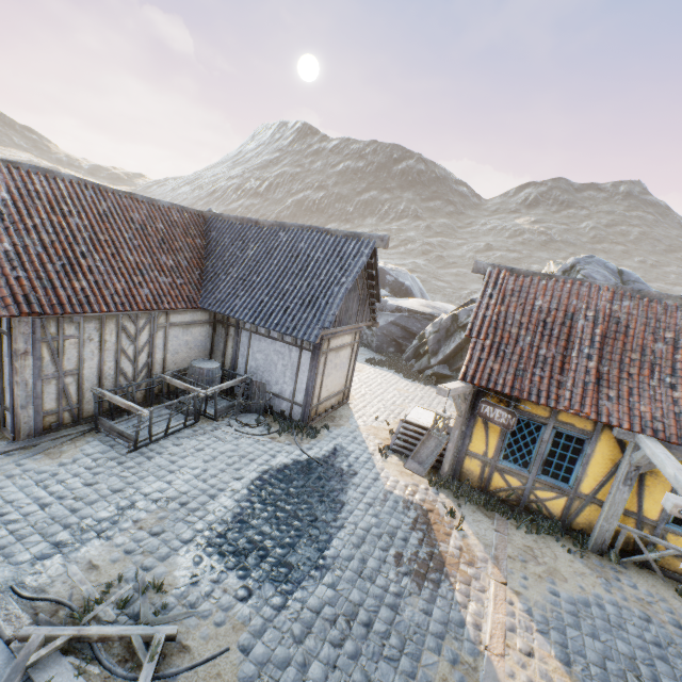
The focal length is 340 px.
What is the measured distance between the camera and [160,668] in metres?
4.15

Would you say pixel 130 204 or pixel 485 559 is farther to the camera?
pixel 130 204

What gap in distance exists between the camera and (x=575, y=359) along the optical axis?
7781 mm

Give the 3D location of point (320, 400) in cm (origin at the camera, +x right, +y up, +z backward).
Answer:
(-67, -190, -1098)

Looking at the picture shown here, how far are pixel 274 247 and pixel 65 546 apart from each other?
9.03m

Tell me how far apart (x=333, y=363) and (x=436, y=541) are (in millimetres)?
5772

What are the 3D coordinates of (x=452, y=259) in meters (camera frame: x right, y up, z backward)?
(22.29, 16.32, -68.25)

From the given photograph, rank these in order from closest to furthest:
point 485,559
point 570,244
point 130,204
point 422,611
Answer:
point 422,611 → point 485,559 → point 130,204 → point 570,244

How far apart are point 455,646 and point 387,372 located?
521 inches

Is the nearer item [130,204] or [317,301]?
[317,301]

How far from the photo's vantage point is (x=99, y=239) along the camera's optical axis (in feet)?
29.9

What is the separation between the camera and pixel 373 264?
11.2 metres

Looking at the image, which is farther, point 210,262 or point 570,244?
point 570,244

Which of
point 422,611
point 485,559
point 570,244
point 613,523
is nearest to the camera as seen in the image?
point 422,611

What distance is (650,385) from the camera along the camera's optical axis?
24.3ft

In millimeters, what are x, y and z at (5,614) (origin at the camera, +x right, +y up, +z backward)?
(-4277, -3488, -4352)

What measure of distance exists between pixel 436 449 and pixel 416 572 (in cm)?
405

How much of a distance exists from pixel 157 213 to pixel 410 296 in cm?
2359

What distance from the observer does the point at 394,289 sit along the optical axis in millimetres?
32062

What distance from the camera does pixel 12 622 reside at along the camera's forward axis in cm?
428

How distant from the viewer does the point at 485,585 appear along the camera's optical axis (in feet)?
20.3

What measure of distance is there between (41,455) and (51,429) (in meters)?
0.83

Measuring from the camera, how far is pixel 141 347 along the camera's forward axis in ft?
31.1
